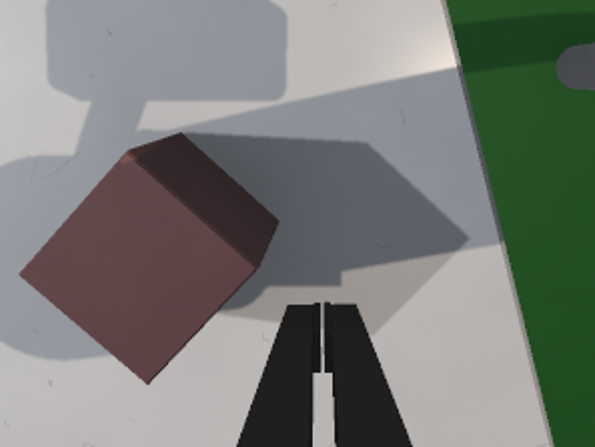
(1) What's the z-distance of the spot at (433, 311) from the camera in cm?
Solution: 18.7 cm
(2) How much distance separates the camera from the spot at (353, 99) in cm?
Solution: 16.9 cm
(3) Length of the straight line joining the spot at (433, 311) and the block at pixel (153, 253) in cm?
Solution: 10.0 cm
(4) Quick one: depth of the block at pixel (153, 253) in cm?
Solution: 14.1 cm
